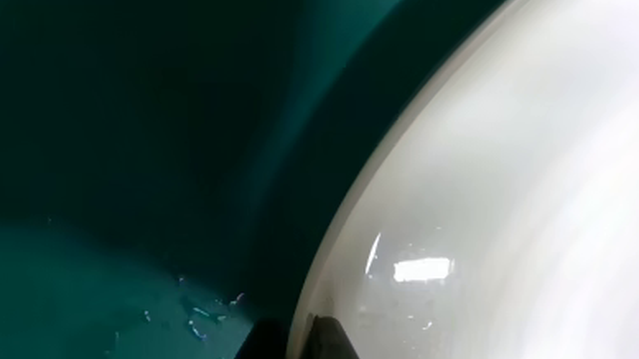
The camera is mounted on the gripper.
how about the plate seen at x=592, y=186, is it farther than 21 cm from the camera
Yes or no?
No.
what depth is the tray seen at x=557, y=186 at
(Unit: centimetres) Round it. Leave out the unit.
10
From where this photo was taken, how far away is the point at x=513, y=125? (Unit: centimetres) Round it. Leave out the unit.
9
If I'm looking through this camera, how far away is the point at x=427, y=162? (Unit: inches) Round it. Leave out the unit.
4
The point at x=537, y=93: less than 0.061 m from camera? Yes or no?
No.
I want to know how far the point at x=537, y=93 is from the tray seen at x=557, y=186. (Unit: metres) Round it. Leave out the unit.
0.02
